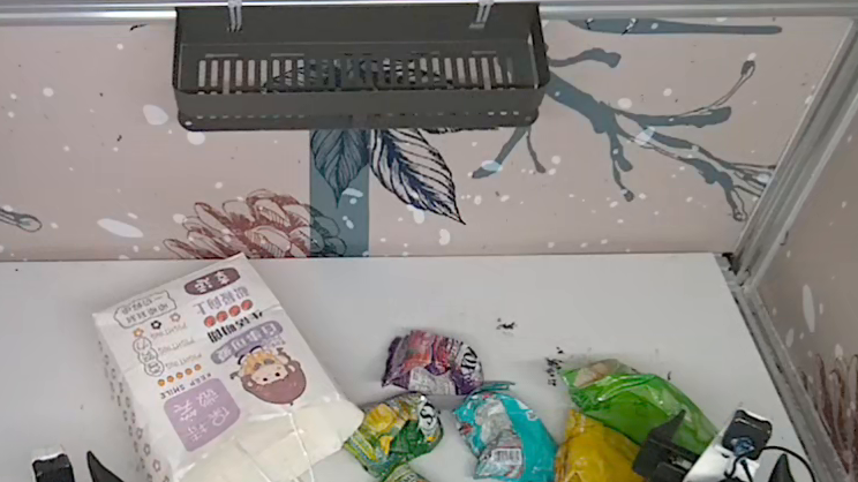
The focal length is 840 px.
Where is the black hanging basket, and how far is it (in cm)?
(228, 72), 95.0 cm
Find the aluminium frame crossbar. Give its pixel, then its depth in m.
(475, 4), 0.916 m
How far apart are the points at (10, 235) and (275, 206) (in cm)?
39.0
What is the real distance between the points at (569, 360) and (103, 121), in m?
0.69
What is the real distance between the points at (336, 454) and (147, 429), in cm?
22.6
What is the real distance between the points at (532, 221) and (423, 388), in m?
0.34
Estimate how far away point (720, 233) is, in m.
1.22
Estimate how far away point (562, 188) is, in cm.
118.1
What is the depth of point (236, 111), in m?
0.93
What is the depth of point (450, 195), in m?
1.20
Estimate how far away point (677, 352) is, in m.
1.13
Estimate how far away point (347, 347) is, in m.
1.12
